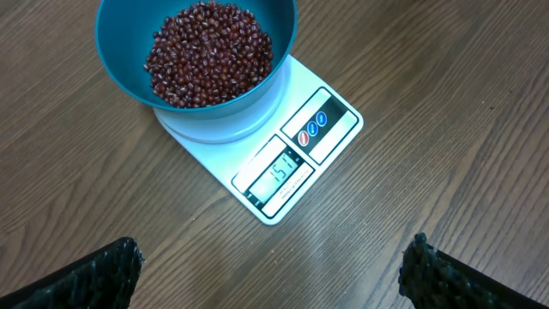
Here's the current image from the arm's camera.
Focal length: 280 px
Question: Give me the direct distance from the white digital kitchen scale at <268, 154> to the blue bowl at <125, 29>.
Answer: Around 17.7 centimetres

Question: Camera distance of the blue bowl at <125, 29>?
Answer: Around 25.5 centimetres

